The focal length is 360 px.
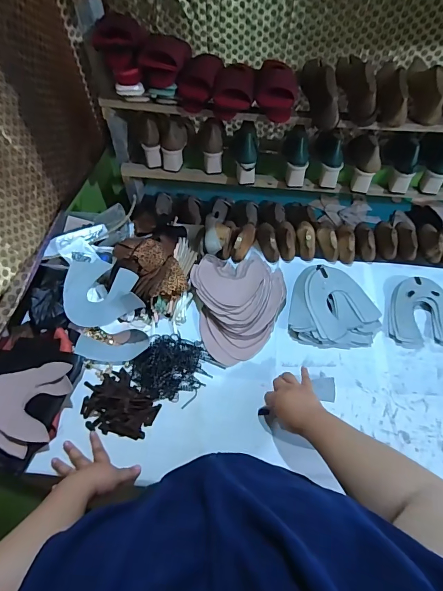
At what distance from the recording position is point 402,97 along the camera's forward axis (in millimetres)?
763

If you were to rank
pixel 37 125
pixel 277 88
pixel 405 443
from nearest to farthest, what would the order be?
pixel 405 443, pixel 277 88, pixel 37 125

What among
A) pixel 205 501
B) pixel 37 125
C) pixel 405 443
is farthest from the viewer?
pixel 37 125

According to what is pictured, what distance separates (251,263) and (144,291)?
0.945 feet

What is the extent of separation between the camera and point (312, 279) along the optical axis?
86.8 cm

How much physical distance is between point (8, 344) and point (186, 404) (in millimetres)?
446

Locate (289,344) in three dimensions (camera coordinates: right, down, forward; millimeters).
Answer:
(157, 114, 828)

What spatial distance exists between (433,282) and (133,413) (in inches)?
30.52

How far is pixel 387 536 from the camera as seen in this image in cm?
27.2

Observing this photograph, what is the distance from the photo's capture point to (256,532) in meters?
0.262

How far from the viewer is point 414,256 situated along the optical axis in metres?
0.950

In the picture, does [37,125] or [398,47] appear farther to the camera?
[398,47]

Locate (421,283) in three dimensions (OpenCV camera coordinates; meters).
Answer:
(0.498, -0.030, 0.890)

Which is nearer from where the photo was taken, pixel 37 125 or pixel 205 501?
pixel 205 501

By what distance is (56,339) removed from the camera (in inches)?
32.79

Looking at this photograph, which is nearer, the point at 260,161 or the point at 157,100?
the point at 157,100

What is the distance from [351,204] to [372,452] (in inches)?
40.12

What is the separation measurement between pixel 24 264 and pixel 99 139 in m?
0.665

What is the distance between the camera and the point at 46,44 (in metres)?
0.897

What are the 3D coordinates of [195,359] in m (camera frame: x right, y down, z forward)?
(-0.060, 0.144, 0.808)

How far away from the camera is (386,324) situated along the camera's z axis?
85.3 cm

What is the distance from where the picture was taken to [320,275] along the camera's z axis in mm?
867

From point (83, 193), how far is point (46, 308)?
60.5 centimetres
